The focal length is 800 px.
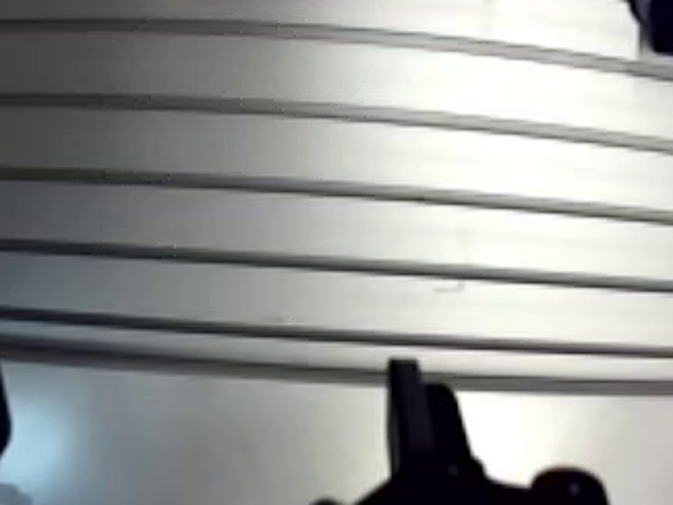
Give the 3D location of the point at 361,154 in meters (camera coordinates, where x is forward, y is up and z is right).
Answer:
(0.508, 0.063, 0.016)

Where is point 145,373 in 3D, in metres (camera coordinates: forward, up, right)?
(0.526, -0.082, -0.130)

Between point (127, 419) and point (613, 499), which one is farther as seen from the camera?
point (613, 499)

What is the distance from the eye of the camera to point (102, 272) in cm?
52.1

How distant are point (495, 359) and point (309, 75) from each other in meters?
0.233

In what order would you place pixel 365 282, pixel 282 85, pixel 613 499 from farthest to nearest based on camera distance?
pixel 613 499 > pixel 365 282 > pixel 282 85

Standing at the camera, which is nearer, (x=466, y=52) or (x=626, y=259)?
(x=466, y=52)

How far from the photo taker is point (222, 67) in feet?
1.614

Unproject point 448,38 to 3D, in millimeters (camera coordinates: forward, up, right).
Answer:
(494, 138, 71)

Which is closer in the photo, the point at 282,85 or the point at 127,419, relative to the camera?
the point at 282,85

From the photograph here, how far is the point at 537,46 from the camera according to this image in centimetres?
49.7

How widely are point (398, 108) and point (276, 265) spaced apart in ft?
0.428

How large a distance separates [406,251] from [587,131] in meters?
0.147

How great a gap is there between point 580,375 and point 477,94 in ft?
0.709

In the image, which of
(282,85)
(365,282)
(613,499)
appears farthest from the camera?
(613,499)

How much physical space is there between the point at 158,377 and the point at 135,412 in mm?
33

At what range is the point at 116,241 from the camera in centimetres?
51.7

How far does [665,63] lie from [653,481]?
316 millimetres

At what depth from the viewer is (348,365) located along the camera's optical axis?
54.4 cm

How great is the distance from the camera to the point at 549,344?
0.548m

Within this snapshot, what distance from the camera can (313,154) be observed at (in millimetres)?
507

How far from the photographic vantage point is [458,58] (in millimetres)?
495

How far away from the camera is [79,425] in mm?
535
